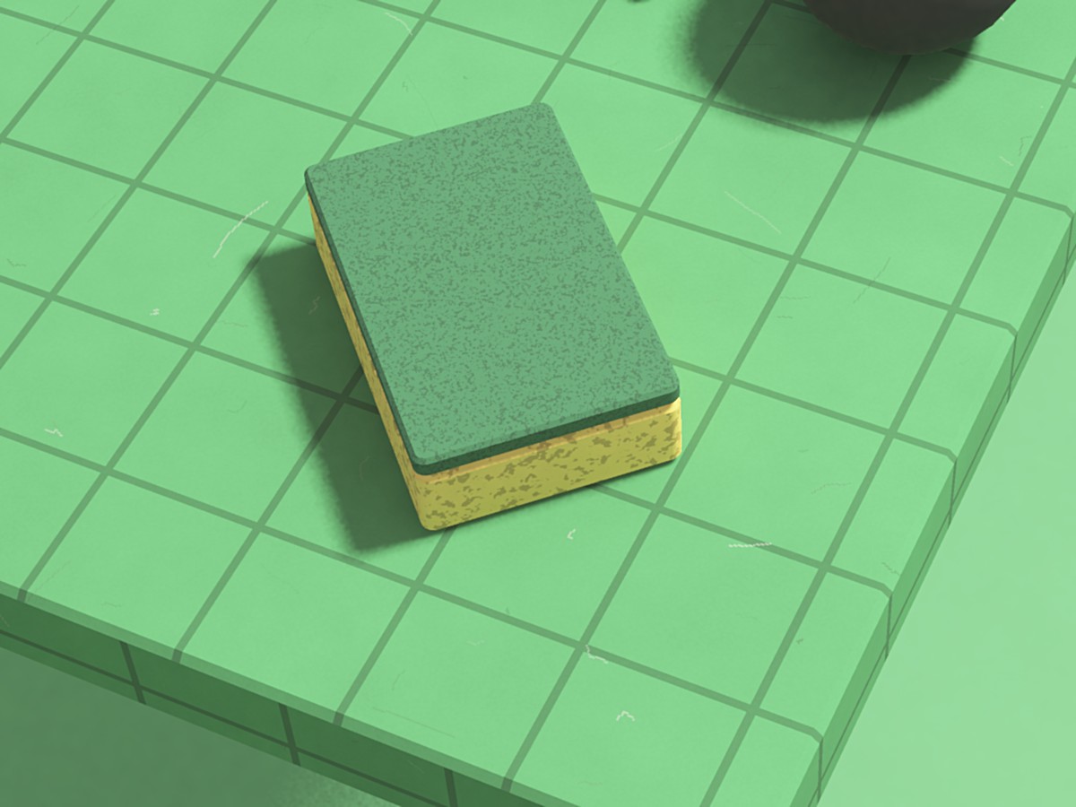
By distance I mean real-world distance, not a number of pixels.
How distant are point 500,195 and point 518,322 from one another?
39 millimetres

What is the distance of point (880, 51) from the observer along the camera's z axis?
70.5 centimetres

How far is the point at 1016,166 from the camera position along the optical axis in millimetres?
692

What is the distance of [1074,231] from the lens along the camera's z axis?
693 millimetres

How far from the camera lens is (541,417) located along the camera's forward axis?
617 mm

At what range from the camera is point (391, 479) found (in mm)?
643

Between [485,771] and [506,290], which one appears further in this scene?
[506,290]

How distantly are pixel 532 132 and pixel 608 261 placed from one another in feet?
0.150

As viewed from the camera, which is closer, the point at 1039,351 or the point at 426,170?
the point at 426,170

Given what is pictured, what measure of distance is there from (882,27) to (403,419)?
0.164 metres

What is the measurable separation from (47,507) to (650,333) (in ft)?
0.475

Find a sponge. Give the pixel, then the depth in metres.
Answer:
(493,316), 0.636 metres

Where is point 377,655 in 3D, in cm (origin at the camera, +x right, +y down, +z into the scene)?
(-3.5, 5.5, 61.3)

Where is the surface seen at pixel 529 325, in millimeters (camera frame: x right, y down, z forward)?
(-2, -18, 634)

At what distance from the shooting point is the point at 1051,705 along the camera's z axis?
165.7cm

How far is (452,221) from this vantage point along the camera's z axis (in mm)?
655

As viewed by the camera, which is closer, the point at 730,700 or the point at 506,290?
the point at 730,700

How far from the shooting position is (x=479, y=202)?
2.158 feet
